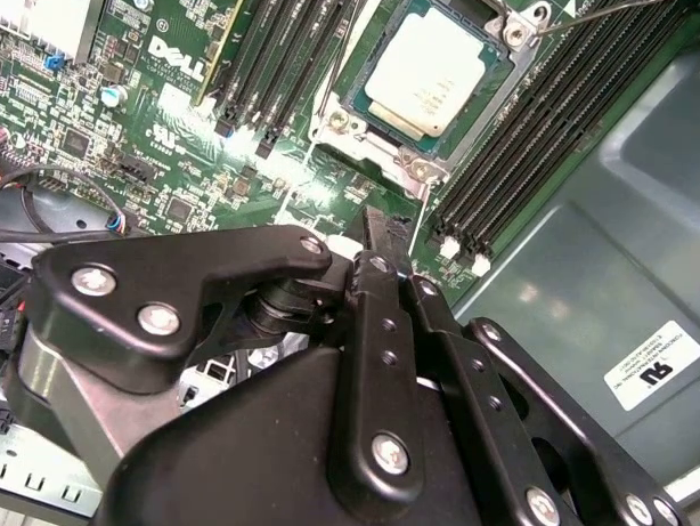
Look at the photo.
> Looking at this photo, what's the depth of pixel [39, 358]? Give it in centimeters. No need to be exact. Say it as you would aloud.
seven centimetres
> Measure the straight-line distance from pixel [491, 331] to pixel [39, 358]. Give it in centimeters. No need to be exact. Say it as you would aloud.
ten centimetres
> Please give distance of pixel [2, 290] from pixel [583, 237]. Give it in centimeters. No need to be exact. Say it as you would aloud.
twenty-six centimetres
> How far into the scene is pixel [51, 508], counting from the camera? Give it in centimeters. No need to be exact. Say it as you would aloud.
twenty-four centimetres
